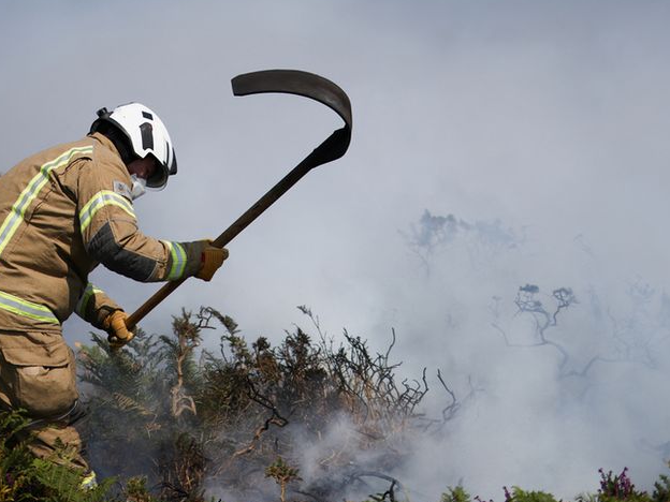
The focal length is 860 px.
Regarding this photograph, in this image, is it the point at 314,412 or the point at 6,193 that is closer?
the point at 6,193

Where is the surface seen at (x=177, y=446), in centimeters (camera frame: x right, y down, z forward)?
(-94, 117, 510)

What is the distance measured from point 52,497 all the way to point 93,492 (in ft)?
0.63

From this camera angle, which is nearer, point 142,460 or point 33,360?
point 33,360

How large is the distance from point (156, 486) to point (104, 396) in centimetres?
72

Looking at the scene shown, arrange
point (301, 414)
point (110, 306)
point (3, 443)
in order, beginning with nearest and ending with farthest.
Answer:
point (3, 443) → point (110, 306) → point (301, 414)

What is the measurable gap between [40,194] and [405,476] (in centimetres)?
290

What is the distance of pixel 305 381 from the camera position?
5.87 m

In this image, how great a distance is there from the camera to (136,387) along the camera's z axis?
5540 millimetres

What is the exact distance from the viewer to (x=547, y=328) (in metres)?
6.90

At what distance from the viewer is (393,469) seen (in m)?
5.56

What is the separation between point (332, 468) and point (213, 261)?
65.2 inches

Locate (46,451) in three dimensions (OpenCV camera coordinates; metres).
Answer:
(-1.48, 1.03, 4.36)

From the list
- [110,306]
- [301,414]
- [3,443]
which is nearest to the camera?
[3,443]

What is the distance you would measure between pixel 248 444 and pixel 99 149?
2197 millimetres

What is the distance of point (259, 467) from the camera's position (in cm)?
536

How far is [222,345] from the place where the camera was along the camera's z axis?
19.4 ft

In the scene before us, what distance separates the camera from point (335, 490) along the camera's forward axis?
5.17 metres

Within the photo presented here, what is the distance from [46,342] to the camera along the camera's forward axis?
4291 millimetres

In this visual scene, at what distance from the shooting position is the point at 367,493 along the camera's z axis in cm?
508

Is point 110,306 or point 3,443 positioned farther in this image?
point 110,306

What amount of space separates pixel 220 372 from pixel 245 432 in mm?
431

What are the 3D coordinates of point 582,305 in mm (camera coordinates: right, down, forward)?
(1972, 433, 7077)
